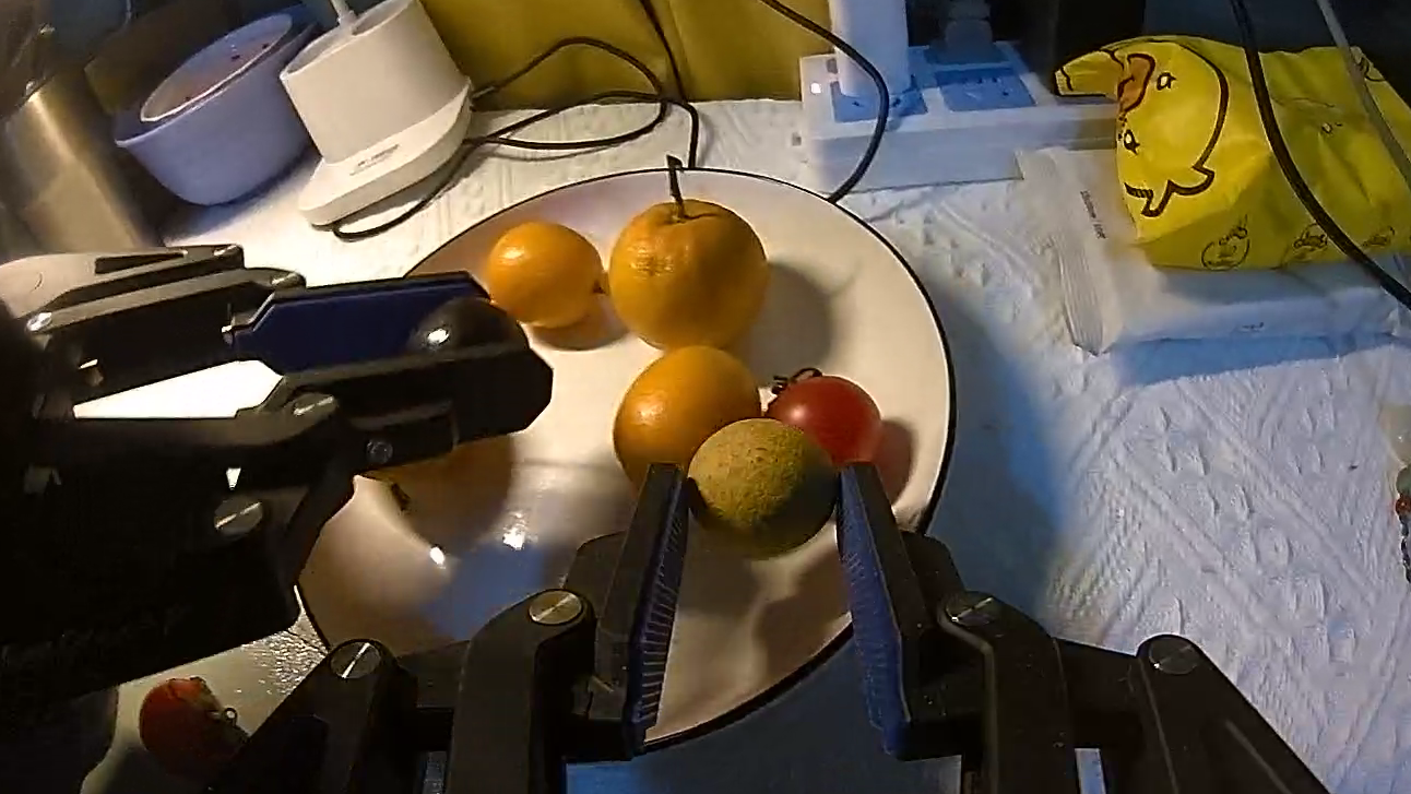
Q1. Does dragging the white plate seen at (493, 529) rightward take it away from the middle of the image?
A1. No

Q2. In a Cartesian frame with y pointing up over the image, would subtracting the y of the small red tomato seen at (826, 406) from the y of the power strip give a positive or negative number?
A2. Positive

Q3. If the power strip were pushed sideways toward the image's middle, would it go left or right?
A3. Left

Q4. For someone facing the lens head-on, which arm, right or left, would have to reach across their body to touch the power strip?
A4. Right

